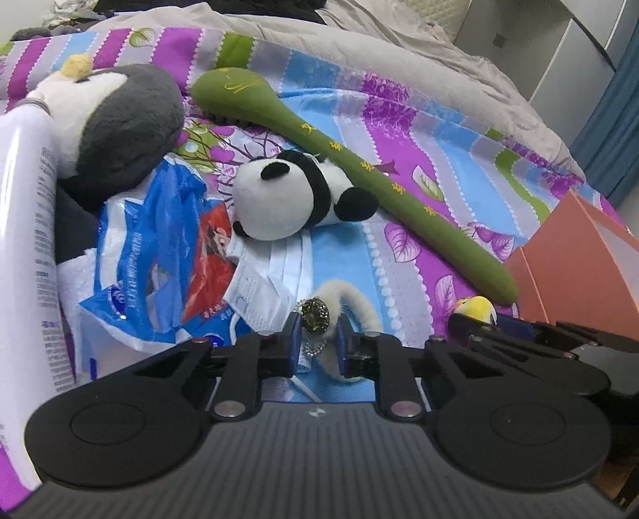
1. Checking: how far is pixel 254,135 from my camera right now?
11.9 in.
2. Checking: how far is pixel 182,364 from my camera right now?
2.9 in.
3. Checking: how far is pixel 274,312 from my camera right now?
6.3 in.
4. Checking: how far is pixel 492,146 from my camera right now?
16.4 in.
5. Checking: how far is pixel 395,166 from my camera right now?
12.7 in.
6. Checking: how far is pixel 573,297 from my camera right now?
7.3 in.
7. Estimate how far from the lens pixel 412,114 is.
15.1 in.
